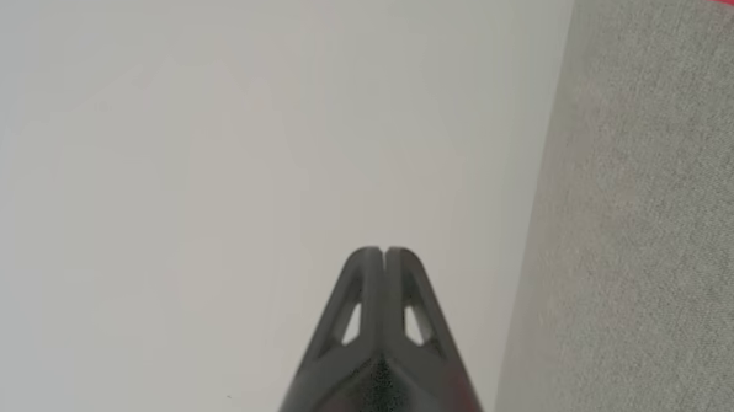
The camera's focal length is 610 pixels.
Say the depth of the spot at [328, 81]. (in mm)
604 millimetres

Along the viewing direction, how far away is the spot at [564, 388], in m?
0.367 metres

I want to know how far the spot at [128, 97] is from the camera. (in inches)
23.4 inches

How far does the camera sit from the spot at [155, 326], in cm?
73.5 centimetres

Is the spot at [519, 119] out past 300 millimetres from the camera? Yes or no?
yes

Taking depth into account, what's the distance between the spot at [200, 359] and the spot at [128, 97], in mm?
341 millimetres

